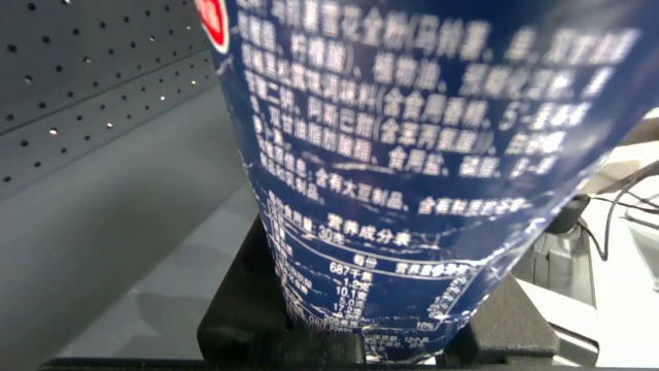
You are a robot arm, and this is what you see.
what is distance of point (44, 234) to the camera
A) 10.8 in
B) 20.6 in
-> A) 10.8 in
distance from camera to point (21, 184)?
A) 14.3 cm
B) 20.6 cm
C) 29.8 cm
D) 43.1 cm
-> C) 29.8 cm
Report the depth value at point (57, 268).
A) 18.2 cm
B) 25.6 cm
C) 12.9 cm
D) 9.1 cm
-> B) 25.6 cm
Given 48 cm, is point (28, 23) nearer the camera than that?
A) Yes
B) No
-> A) Yes
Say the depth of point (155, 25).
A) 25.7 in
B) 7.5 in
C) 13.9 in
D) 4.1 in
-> C) 13.9 in
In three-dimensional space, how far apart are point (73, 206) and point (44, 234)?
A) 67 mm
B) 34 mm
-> B) 34 mm
